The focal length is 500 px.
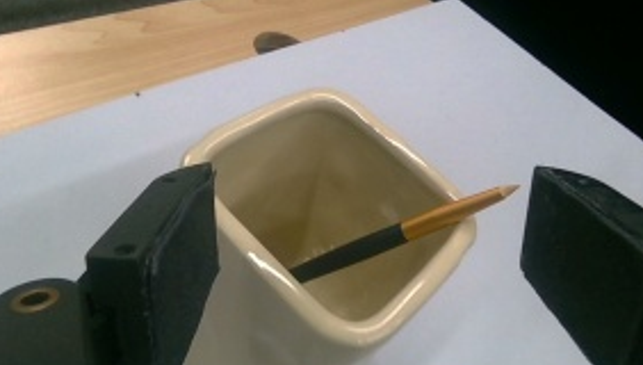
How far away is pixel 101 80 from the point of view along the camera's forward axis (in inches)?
13.15

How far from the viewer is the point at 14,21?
1313mm

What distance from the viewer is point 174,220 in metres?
0.082

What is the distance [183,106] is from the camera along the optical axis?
314mm

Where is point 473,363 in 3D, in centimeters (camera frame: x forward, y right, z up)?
(26.3, 8.1, -9.7)

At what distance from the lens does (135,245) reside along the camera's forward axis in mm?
72

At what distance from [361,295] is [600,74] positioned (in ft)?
1.888

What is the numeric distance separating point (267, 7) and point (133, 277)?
0.430 m

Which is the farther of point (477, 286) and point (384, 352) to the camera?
point (477, 286)

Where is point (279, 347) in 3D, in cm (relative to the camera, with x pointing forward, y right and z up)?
(14.3, -1.2, -4.8)

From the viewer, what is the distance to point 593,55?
2.119 feet

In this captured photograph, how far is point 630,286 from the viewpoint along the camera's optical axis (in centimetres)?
7.3

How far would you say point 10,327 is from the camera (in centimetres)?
6.3

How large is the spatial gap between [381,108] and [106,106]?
19.7 centimetres

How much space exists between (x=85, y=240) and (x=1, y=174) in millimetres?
56

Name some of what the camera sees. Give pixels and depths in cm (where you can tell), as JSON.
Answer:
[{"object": "pencil", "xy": [402, 231], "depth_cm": 16.8}, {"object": "cup", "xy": [329, 297]}]

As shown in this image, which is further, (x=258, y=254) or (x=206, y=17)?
(x=206, y=17)

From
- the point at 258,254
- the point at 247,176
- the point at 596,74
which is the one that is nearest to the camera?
the point at 258,254
